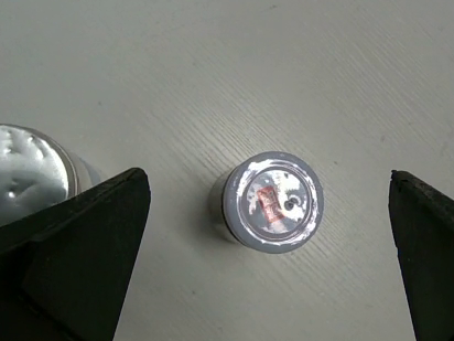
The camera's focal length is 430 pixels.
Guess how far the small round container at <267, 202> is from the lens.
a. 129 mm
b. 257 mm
b
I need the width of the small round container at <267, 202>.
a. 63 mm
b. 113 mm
a
